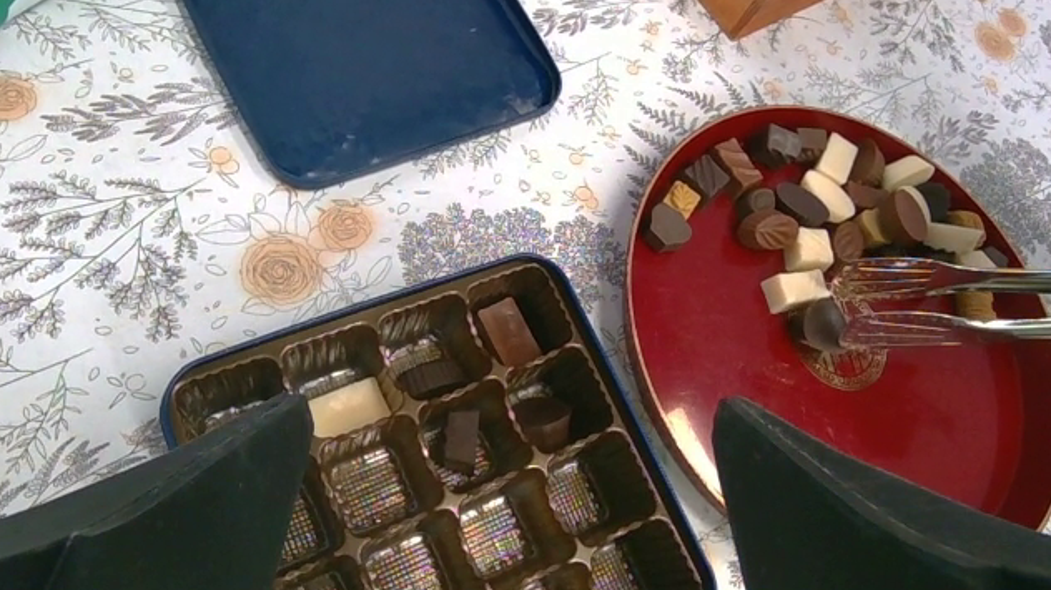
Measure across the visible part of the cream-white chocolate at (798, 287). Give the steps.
True size: about 3.8 cm
Opposite edges: (767, 298), (824, 279)
Size in the image = sqrt((824 - 767)^2 + (298 - 279)^2) = 60 px
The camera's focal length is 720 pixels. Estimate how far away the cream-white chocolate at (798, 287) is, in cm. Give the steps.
Depth = focal length * true size / size in the image = 720 * 3.8 / 60 = 45.6 cm
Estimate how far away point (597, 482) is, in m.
0.35
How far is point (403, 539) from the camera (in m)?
0.32
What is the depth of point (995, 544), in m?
0.07
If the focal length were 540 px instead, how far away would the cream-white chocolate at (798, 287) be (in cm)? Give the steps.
Depth = focal length * true size / size in the image = 540 * 3.8 / 60 = 34.2 cm
